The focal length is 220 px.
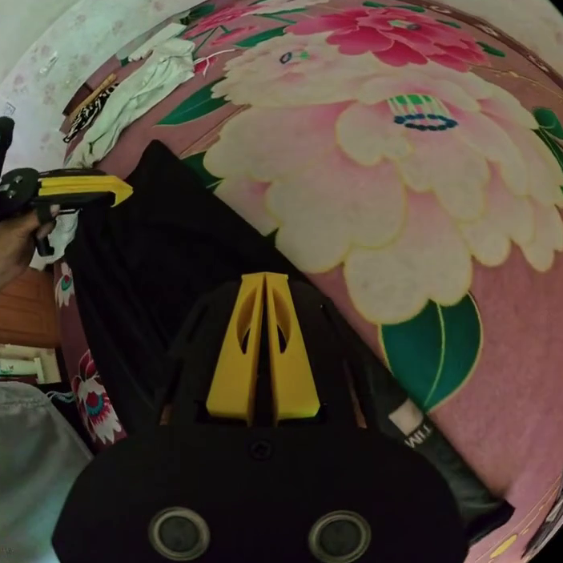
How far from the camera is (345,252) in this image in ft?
0.820

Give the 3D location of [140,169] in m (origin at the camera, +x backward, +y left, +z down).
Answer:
(-0.367, 0.285, -0.231)

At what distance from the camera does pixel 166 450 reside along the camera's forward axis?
4.1cm

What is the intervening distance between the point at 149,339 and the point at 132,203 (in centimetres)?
26.2

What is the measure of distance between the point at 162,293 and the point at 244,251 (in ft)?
0.429

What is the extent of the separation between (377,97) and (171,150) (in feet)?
1.344

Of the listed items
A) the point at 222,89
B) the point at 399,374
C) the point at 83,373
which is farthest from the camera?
the point at 222,89

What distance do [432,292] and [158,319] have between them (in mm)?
342

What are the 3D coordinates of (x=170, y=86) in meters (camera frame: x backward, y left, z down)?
(-0.460, 0.313, -0.581)

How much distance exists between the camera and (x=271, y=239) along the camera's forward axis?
0.892ft

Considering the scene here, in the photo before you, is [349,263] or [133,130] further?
[133,130]

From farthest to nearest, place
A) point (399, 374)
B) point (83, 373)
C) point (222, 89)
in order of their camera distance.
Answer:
1. point (222, 89)
2. point (83, 373)
3. point (399, 374)

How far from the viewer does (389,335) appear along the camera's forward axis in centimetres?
21.8

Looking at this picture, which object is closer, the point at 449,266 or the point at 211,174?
the point at 449,266

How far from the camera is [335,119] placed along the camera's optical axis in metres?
0.306

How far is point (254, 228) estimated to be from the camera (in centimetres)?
27.8

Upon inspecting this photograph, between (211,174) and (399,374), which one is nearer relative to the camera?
(399,374)

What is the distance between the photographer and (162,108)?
447 mm

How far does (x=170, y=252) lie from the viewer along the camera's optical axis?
0.971ft

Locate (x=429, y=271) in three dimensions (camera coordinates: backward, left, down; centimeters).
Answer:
(-22.5, -16.8, -1.1)

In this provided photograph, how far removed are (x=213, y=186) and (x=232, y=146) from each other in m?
0.087

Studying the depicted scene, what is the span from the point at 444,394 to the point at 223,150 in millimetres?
462

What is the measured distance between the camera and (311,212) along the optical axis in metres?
0.271
